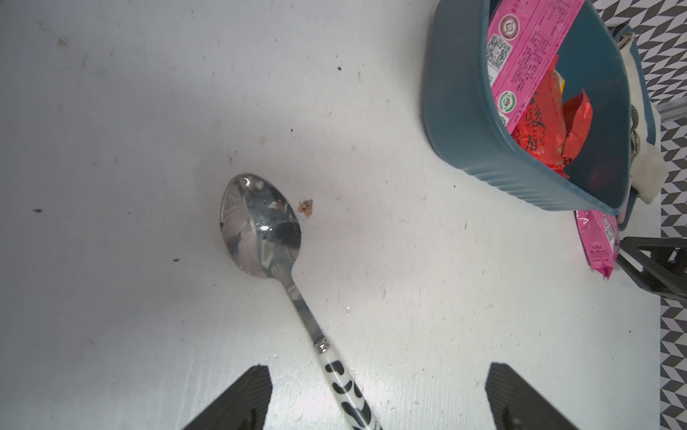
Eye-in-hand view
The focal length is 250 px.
[INFO] closer to viewer pixel column 603, row 42 vs the spoon located at column 259, row 225: the spoon located at column 259, row 225
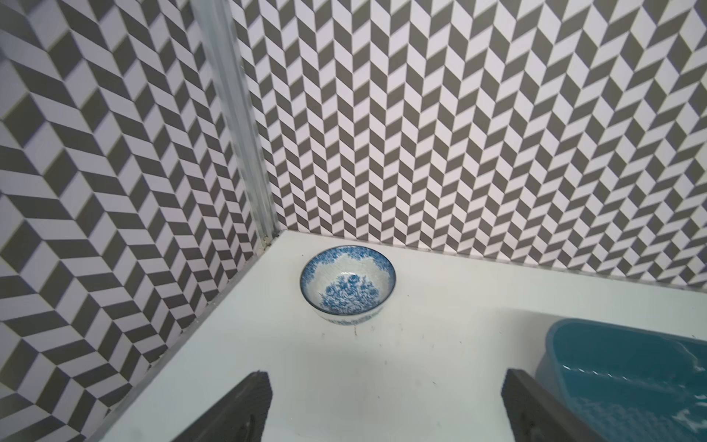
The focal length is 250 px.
[INFO] closer to viewer pixel column 527, row 182 vs pixel column 154, row 52: pixel column 154, row 52
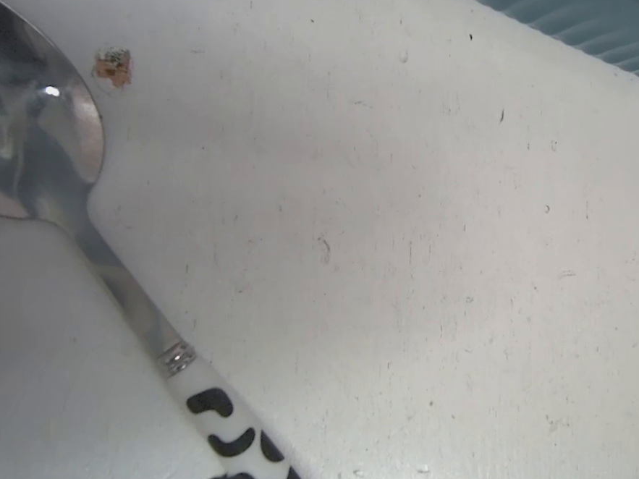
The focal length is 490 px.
[INFO] closer to viewer pixel column 323, row 472 vs pixel column 56, row 232: pixel column 56, row 232
